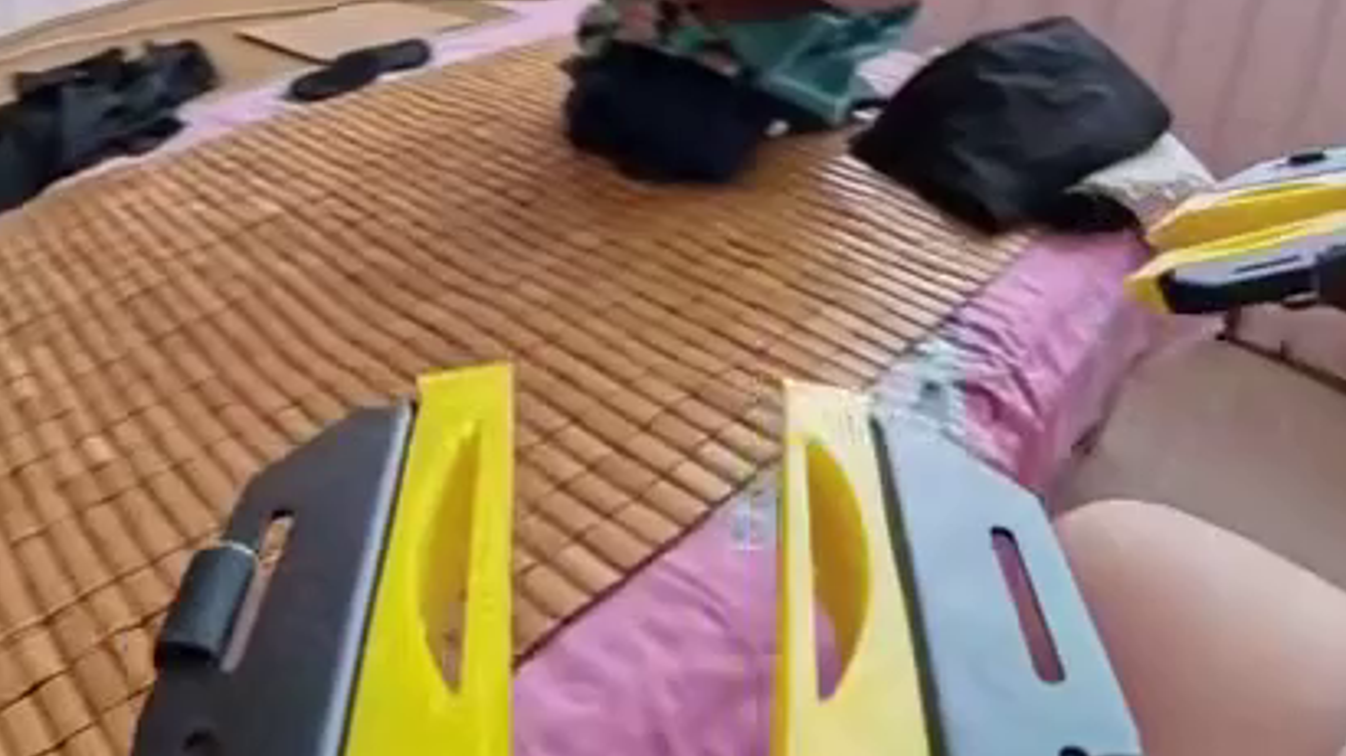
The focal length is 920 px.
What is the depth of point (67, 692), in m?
0.468
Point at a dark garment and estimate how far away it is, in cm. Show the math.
Position in the image: (623, 106)
Endpoints: (636, 178), (693, 63)
Apparent span = sqrt((693 - 636)**2 + (178 - 63)**2) = 128 px
True span ~ 15.1 cm
Distance = focal length * true span / apparent span = 920 * 15.1 / 128 = 108.5 cm
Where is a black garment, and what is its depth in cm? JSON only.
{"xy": [997, 129], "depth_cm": 103.5}
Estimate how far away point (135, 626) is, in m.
0.514
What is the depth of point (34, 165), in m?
1.044
